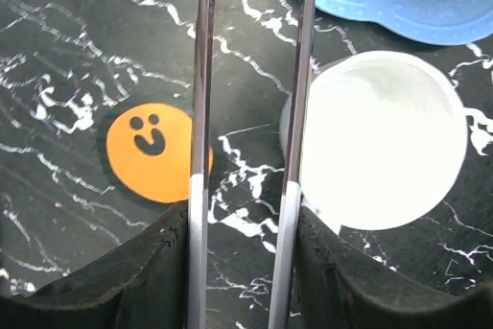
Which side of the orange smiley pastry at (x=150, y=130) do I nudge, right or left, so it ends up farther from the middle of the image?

right

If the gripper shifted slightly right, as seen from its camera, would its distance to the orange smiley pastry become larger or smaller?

larger

